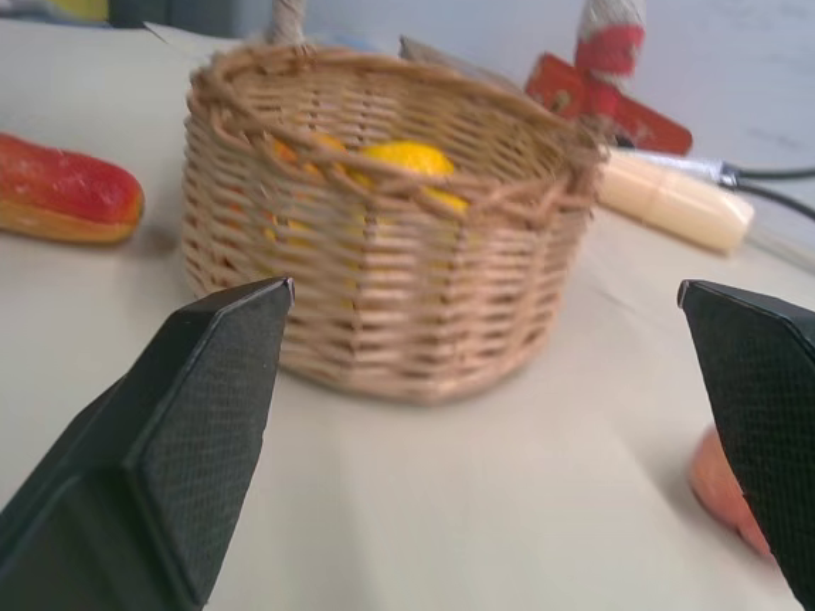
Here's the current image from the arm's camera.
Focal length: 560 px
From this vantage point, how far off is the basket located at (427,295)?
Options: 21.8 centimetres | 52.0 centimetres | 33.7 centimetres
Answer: 21.8 centimetres
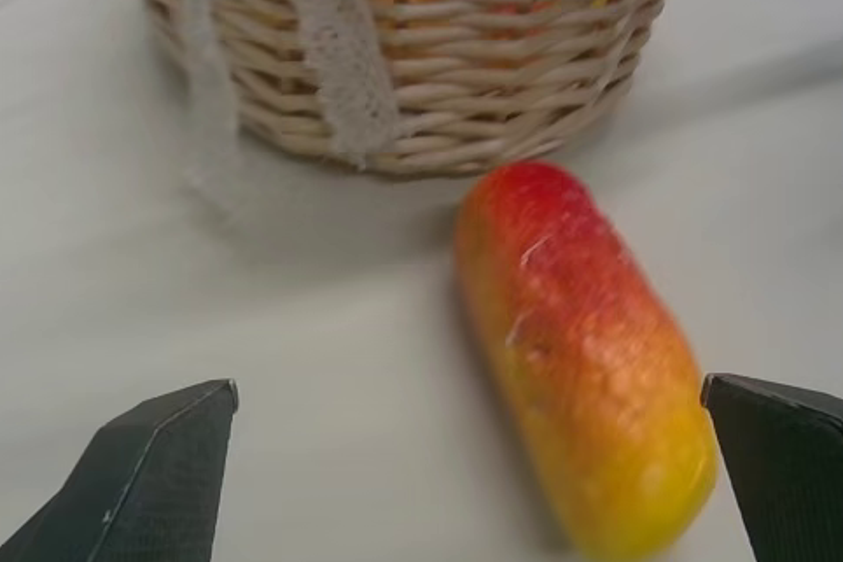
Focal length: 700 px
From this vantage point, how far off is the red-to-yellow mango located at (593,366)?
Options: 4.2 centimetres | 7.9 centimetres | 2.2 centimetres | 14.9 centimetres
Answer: 14.9 centimetres
